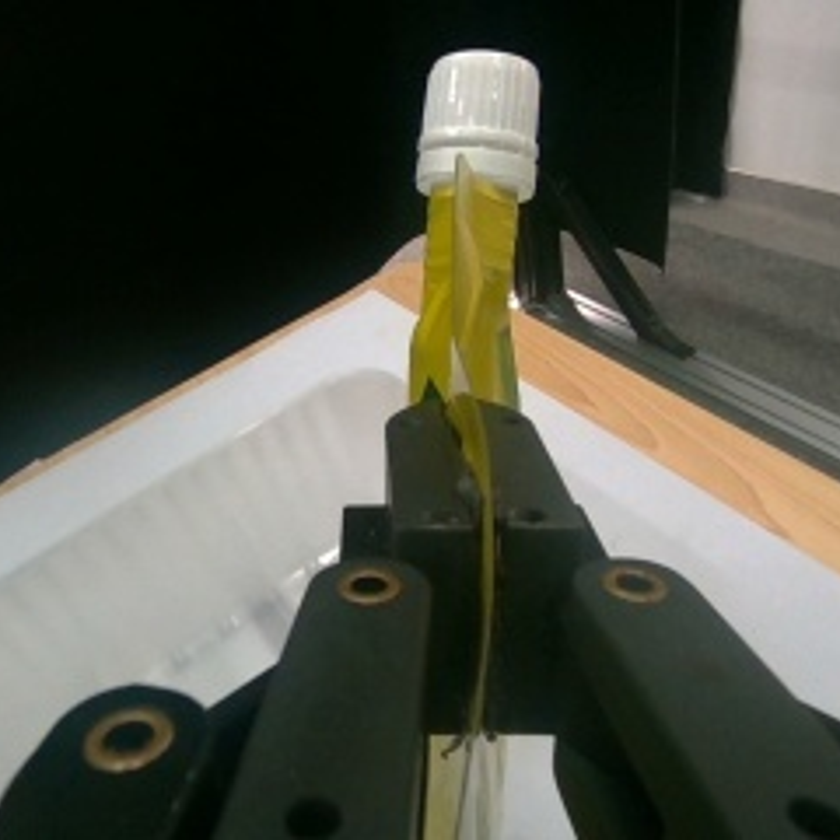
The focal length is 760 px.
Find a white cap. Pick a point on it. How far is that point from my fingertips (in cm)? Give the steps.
Where the fingertips would meet: pixel (447, 463), depth ≈ 11.2 cm
White cap: pixel (484, 82), depth ≈ 12.3 cm
Forward = object depth - fingertip depth = 12.3 - 11.2 = 1.1 cm
Right of the fingertips ≈ 0.7 cm
Down from the fingertips ≈ -6.1 cm
Total distance = sqrt(forward^2 + right^2 + down^2) = sqrt(1.1^2 + 0.7^2 + (-6.1)^2) = 6.2 cm
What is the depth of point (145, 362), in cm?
135.9
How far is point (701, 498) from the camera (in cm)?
36.7
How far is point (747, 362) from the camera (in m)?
1.39
